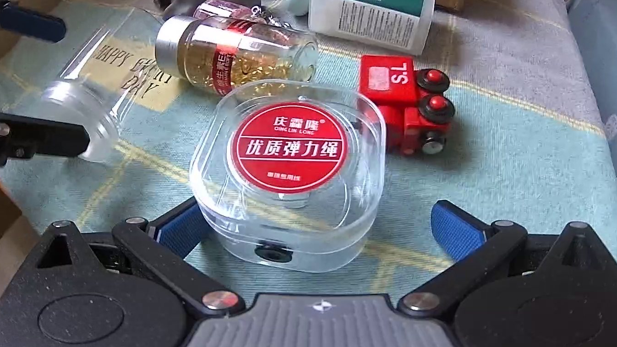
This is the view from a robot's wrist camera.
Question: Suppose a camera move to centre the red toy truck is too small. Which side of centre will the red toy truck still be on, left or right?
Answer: right

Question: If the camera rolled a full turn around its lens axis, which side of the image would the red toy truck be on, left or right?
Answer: right

